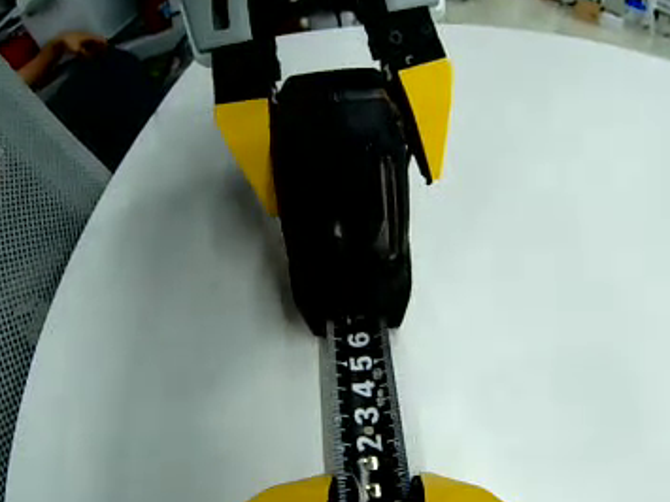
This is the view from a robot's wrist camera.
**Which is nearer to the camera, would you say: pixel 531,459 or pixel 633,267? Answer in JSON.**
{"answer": "pixel 531,459"}

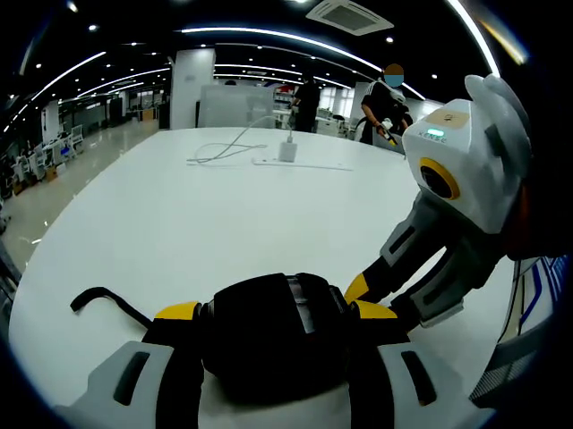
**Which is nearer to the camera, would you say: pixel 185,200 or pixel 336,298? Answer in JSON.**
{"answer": "pixel 336,298"}

